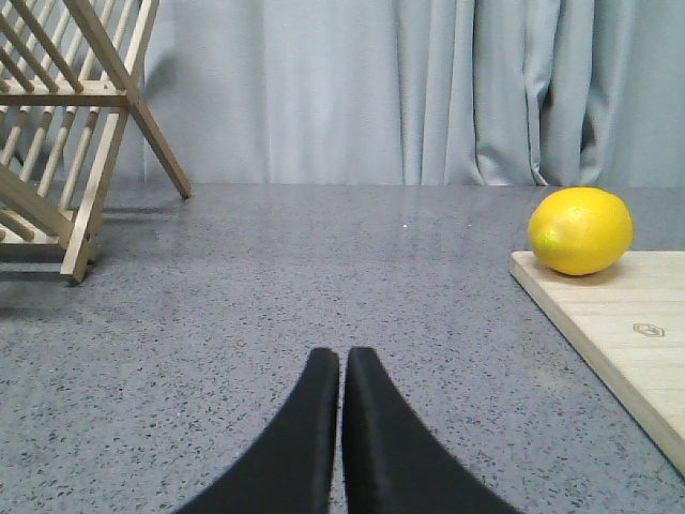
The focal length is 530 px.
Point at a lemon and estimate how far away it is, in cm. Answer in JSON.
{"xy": [581, 225], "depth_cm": 36.8}
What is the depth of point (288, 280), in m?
0.44
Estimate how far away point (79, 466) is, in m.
0.24
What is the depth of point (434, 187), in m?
0.75
